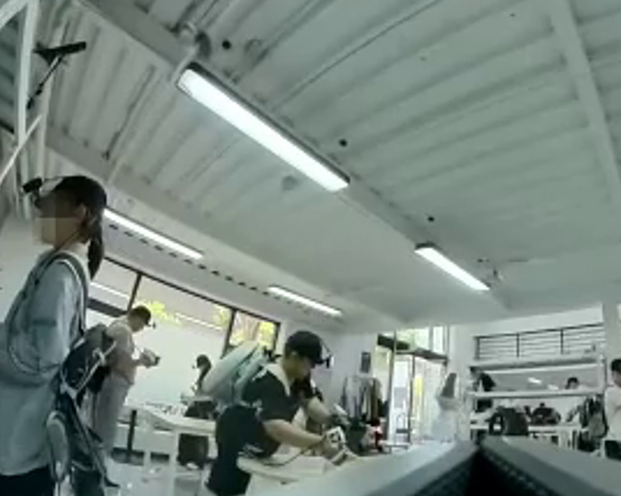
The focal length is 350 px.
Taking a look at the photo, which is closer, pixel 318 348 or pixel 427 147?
pixel 318 348

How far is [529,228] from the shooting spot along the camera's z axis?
2.955m

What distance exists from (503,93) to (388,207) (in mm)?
1585

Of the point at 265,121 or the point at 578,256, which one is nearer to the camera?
the point at 265,121

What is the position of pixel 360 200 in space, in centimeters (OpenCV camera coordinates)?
(40.9, -41.0, 305.0)

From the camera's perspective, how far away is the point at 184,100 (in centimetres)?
271.6

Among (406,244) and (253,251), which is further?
(253,251)

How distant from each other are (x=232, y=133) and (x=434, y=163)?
62.96 inches

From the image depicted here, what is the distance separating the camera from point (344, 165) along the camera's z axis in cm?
292.2

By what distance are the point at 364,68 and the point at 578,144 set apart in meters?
1.562

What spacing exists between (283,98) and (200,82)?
0.667 m

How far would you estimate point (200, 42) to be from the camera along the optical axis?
1.732 meters

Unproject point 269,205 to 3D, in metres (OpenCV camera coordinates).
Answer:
(-0.410, -0.425, 3.745)

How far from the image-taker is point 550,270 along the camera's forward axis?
11.546 ft

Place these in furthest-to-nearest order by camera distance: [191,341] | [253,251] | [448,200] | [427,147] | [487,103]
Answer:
[191,341] → [253,251] → [448,200] → [427,147] → [487,103]

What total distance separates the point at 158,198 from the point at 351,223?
2.058 meters

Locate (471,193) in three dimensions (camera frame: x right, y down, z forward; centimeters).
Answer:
(132.8, -49.1, 276.5)

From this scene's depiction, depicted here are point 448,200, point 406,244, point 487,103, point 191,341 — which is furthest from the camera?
point 191,341

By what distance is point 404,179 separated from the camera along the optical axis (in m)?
2.872

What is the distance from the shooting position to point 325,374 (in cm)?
531.0

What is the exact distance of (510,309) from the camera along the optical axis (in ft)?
13.318

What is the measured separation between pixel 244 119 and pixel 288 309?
4.122 m

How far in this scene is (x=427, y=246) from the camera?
9.939 ft
